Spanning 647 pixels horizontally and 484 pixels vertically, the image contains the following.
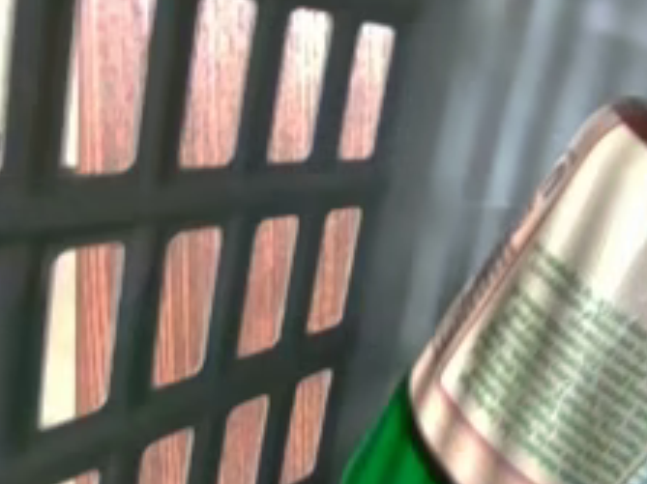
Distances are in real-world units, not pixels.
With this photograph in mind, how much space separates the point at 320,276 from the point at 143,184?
5.6 cm

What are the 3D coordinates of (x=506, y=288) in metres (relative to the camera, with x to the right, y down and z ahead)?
(0.029, 0.007, 0.144)

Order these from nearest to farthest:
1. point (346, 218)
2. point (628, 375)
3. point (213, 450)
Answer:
1. point (628, 375)
2. point (213, 450)
3. point (346, 218)

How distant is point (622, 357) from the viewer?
0.413 ft

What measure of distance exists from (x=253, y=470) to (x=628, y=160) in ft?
0.334

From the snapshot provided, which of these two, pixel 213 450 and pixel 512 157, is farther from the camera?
pixel 512 157

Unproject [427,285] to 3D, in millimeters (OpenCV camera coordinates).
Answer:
(23, 10, 206)

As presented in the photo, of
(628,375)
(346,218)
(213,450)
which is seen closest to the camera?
(628,375)

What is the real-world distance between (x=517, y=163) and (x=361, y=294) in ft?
0.145

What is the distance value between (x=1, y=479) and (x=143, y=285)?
3.6cm

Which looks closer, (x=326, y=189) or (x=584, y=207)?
(x=584, y=207)

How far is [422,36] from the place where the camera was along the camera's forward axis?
0.198 metres

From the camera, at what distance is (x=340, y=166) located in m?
0.189

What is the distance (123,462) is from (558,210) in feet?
0.267

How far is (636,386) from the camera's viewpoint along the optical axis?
125 millimetres

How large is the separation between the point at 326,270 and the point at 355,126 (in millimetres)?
30

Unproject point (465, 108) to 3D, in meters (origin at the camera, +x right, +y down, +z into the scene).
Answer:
(0.030, -0.028, 0.200)

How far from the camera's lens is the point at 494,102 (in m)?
0.197

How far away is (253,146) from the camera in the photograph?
16.8 centimetres

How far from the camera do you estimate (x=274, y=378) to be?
0.620 ft

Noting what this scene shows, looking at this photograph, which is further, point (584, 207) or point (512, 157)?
point (512, 157)

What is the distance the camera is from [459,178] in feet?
0.660

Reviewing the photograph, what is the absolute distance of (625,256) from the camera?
0.416ft
